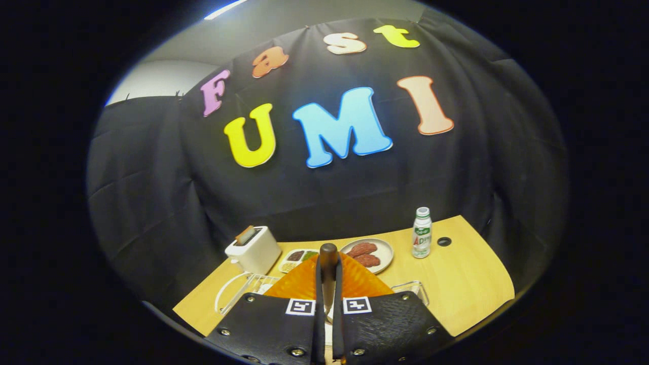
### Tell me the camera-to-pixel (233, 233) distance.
I'd say 0.913 m.

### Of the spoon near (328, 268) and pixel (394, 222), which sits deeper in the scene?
Pixel (394, 222) is the more distant one.

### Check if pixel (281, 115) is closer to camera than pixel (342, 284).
Nope.

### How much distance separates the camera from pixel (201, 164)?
It's about 0.831 m away.

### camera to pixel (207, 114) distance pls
That's 0.745 m.

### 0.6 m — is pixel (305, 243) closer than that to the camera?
Nope.

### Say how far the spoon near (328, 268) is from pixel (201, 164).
About 1.130 m.

